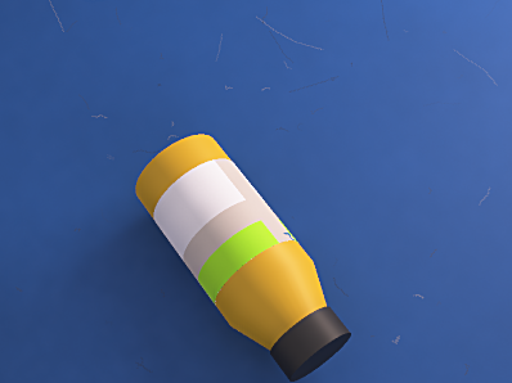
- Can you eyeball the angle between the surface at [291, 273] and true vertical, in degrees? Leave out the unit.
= 62
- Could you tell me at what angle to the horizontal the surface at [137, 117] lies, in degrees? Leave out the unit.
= 0
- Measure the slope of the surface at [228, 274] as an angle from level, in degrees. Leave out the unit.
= 39
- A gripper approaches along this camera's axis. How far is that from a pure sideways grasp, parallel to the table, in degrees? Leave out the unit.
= 62
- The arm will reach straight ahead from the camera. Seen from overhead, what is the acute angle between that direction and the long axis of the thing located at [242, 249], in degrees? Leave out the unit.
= 36
